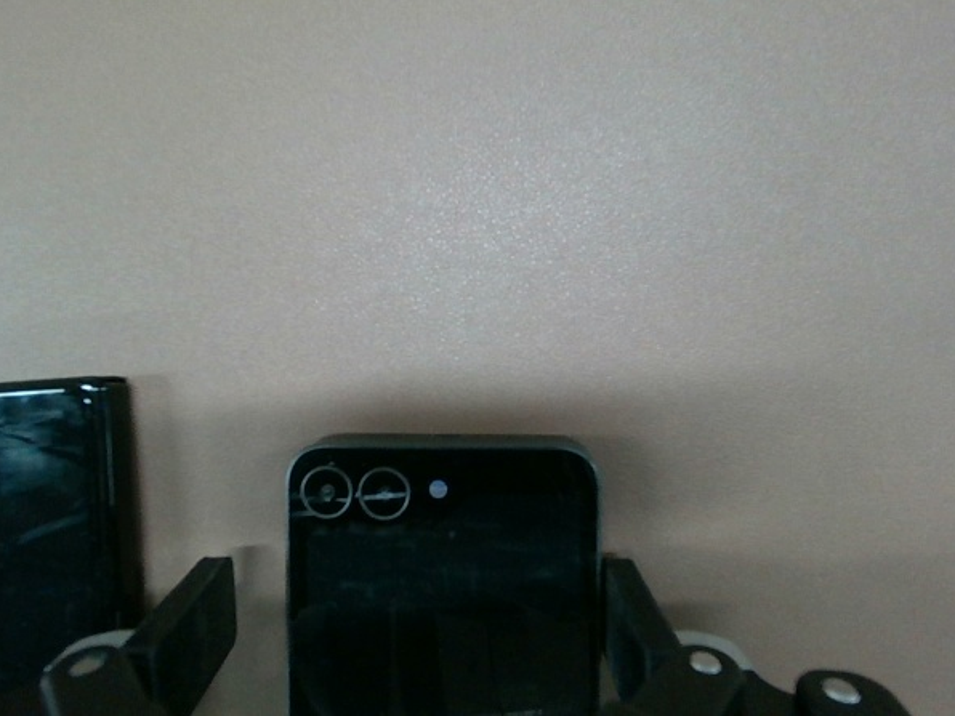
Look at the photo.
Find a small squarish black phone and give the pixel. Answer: 444,566
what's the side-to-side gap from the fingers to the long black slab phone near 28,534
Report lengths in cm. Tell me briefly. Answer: Maybe 9.4 centimetres to the left.
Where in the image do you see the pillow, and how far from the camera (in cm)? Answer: The camera can't see the pillow from here.
